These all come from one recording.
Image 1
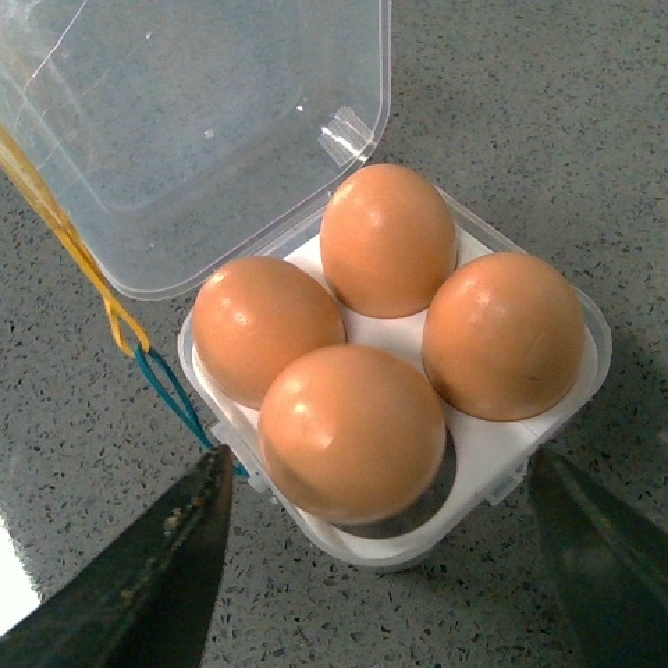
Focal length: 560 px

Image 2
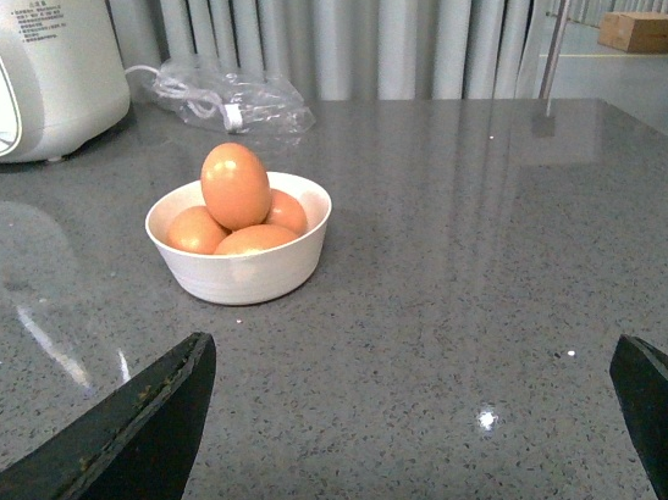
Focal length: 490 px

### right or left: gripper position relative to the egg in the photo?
right

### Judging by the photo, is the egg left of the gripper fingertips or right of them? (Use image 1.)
right

